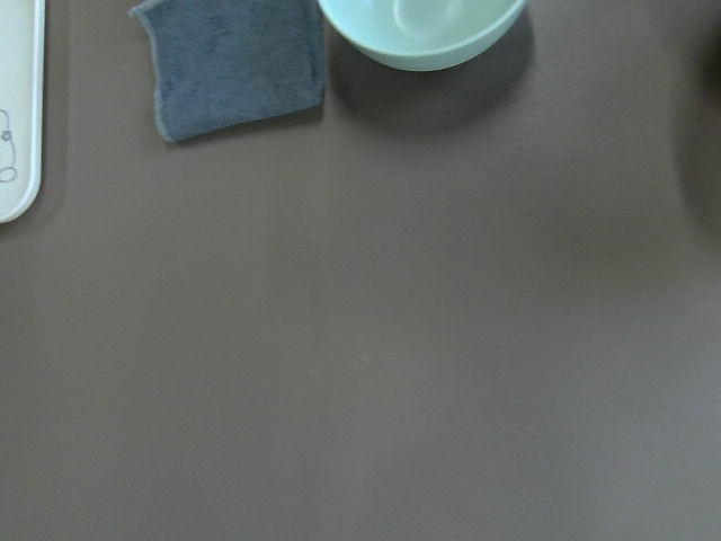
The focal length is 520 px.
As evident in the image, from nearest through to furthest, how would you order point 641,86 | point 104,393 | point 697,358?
point 697,358, point 641,86, point 104,393

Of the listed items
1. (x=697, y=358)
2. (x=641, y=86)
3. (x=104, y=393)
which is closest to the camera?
(x=697, y=358)

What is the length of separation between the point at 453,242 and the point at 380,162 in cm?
7.2

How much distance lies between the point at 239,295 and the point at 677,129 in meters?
0.287

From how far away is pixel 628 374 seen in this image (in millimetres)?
290

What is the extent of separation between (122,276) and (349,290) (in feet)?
0.552

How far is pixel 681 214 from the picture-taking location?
0.294 m

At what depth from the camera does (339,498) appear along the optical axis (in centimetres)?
31.6

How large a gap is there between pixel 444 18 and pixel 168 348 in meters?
0.286

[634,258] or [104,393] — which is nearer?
[634,258]

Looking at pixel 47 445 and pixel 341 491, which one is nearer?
pixel 341 491

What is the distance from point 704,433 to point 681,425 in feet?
0.039

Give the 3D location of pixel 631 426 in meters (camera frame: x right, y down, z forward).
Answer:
(0.148, 0.087, 0.286)

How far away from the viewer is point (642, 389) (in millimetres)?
287

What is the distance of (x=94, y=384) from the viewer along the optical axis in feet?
1.198

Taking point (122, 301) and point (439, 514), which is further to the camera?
point (122, 301)

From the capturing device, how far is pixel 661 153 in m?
0.301

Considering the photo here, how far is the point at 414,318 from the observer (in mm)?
321

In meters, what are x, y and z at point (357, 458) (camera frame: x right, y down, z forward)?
(-0.003, 0.115, 0.317)

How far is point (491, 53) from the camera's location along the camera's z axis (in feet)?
1.092

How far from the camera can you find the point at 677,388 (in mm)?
283

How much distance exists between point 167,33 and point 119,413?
0.910 ft

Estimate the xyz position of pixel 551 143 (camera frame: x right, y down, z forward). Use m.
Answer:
(0.115, -0.076, 0.316)
